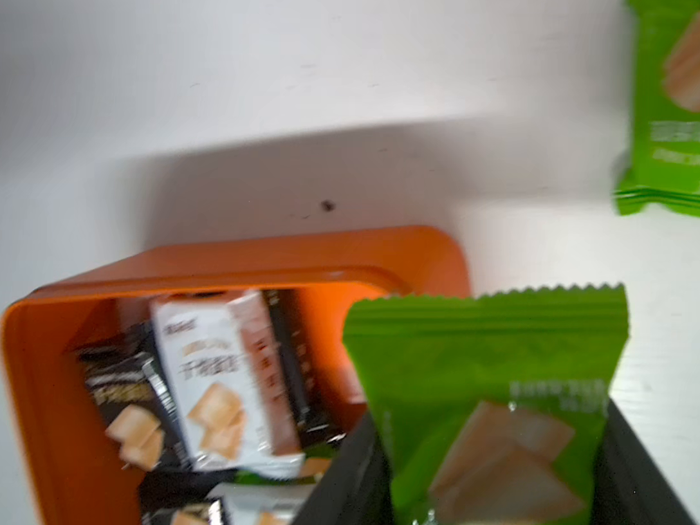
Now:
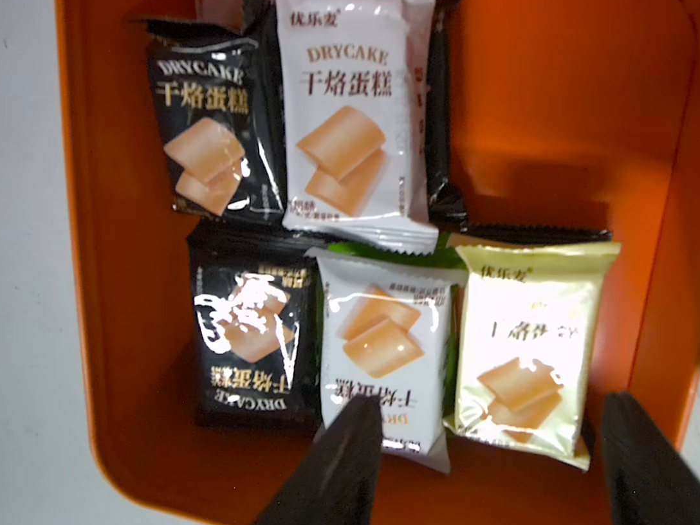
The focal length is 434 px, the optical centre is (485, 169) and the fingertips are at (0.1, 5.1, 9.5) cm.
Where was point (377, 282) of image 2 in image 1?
[264, 505]
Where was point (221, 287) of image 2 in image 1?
out of view
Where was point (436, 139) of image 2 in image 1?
[293, 382]
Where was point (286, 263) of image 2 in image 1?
[204, 499]
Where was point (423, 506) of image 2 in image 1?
out of view
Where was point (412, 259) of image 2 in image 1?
[286, 482]
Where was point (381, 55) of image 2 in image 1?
[227, 344]
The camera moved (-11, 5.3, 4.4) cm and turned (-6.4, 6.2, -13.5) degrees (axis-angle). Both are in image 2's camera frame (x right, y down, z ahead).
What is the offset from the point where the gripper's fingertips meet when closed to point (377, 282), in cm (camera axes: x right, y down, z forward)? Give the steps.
In image 1: (264, 505)
Lens distortion: small
With the camera's turn undone = (264, 505) rotated by (6.4, -6.2, 13.5) degrees = (151, 390)
Shift in x = 151 − 377 = -226 px
Pixels from centre = 151 − 485 = -334 px
Depth = (focal length × move right − pixels from centre × move ahead) ÷ shift = (434 × (-11) − (-334) × 4.4) ÷ (-226) = (-4774 − (-1469.6)) ÷ (-226) = -3304.4 ÷ (-226) = 14.6 cm
Right of the camera ≈ -3.6 cm
Down from the camera ≈ 3.5 cm
Offset = (right, down, depth) − fingertips = (-3.6, 3.5, 14.6) − (0.1, 5.1, 9.5) = (-3.7, -1.6, 5.1) cm
Between the fingers? no
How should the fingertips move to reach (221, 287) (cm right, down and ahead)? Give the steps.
In image 1: out of view, so can't triangulate
Depth by eye ≈ 15.4 cm
Right of the camera ≈ -9.4 cm
Down from the camera ≈ 3.9 cm
Offset = (right, down, depth) − fingertips = (-9.4, 3.9, 15.4) − (0.1, 5.1, 9.5) = (-9.5, -1.2, 5.9) cm
Between the fingers? no
